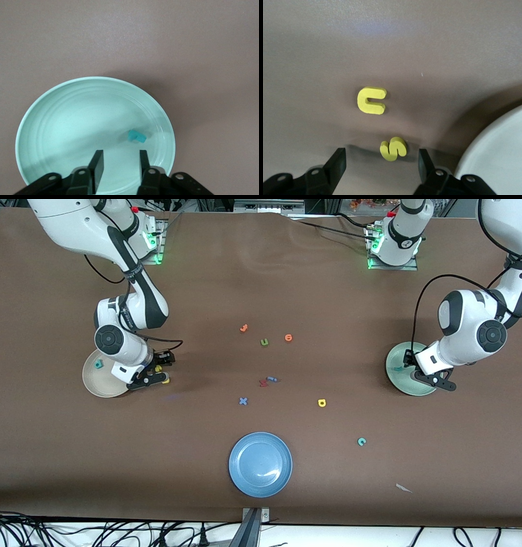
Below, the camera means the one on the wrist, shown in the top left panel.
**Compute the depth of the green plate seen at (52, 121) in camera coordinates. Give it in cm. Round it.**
around 20 cm

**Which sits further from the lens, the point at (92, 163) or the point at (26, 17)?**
the point at (26, 17)

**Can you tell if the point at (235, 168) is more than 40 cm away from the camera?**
no

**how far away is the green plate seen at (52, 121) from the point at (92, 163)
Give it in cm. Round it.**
around 10 cm

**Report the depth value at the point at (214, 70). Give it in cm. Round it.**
around 22 cm

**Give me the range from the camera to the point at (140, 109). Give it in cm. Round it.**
around 21 cm

